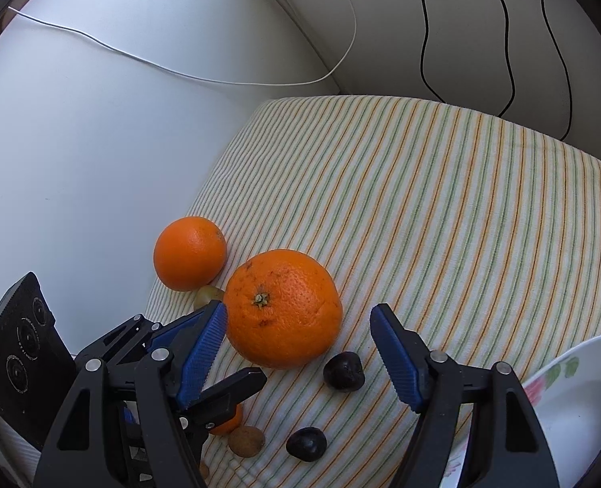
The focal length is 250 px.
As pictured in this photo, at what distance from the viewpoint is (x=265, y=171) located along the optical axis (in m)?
0.214

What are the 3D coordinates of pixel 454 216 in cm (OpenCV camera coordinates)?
(8.5, -1.5, 11.7)

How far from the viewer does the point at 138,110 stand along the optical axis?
0.200 metres

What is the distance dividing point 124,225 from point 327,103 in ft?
0.859

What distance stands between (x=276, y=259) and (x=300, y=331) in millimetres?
38

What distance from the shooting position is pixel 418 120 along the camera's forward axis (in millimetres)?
147

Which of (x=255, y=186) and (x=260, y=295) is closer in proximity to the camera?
(x=260, y=295)

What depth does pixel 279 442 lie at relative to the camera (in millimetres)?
117

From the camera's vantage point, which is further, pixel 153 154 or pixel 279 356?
pixel 153 154

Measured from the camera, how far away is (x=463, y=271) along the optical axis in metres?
0.105

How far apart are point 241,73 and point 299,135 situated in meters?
0.160

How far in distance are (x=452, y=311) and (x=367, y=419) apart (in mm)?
71

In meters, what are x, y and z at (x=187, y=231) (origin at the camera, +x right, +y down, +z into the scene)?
(-0.091, -0.010, 0.184)

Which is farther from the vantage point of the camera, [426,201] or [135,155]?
[135,155]

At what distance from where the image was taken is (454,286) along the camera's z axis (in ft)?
0.347

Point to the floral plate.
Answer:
[575, 410]

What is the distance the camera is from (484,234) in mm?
104

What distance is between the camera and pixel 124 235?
0.242 metres
